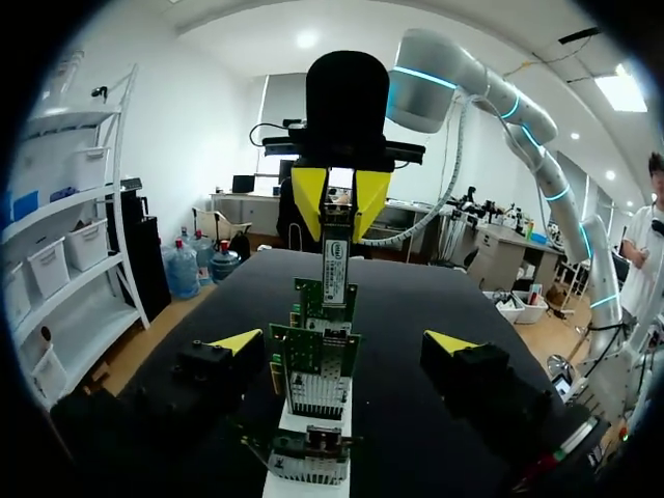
> the depth at pixel x=272, y=417?
A. 19.0 cm
B. 34.3 cm
A
> Would you say pixel x=237, y=132 sits under 100 cm away from the camera?
A. No
B. Yes
A
> Order pixel x=312, y=321 and pixel x=477, y=330 by distance to the camera: which is closest?
A. pixel x=477, y=330
B. pixel x=312, y=321
B
> the depth at pixel x=248, y=277?
A. 103.1 cm
B. 50.3 cm
C. 24.5 cm
D. 211.4 cm
B
